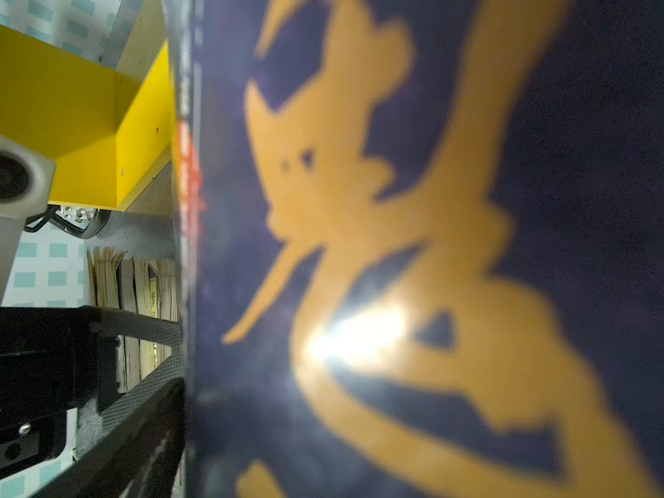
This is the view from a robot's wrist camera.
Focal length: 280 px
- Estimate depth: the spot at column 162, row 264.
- Maybe 10.6 inches.
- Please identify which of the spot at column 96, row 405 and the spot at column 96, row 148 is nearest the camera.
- The spot at column 96, row 405, I think.
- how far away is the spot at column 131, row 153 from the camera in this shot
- That's 13.0 inches.
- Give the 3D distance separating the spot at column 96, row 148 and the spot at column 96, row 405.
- 14.1 inches
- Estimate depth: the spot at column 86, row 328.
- Maybe 6.1 inches.
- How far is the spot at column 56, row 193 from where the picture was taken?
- Roughly 12.9 inches.
